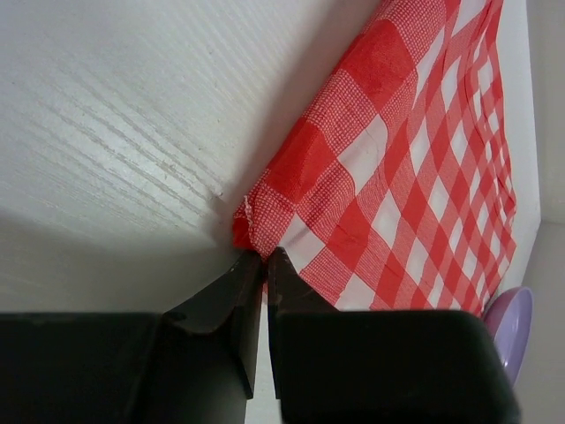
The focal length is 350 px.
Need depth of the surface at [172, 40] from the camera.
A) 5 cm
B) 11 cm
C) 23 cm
B
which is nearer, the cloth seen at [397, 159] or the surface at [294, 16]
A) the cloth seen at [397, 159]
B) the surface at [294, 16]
B
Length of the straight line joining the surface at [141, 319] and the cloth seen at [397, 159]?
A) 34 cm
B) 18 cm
B
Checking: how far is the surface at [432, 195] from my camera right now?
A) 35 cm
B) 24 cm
B
